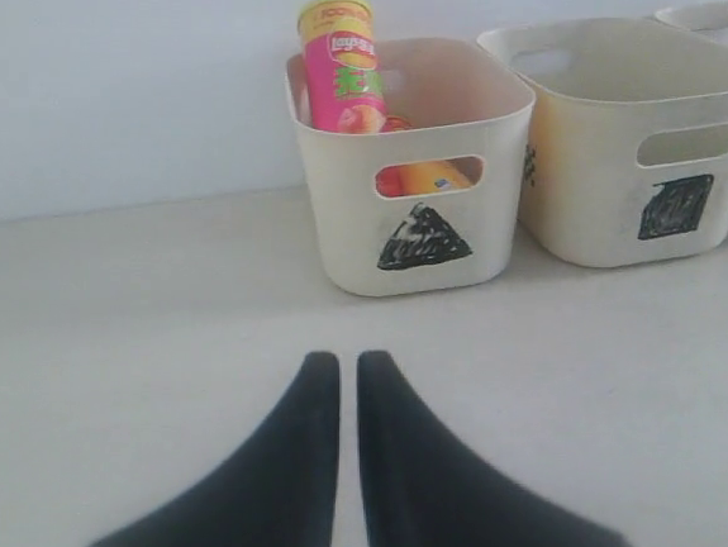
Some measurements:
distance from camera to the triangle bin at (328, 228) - 49 centimeters.
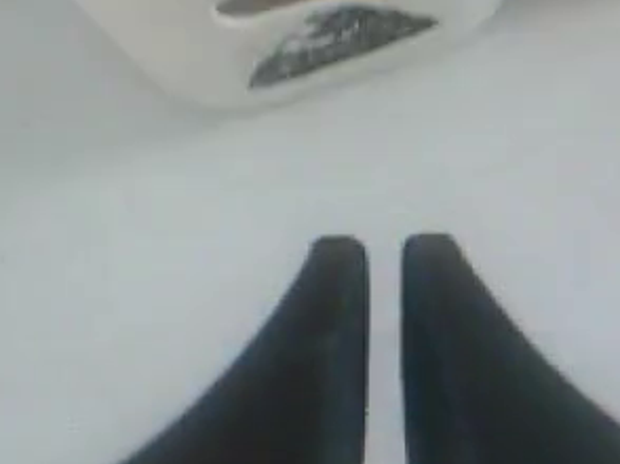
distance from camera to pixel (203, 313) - 40 centimeters.
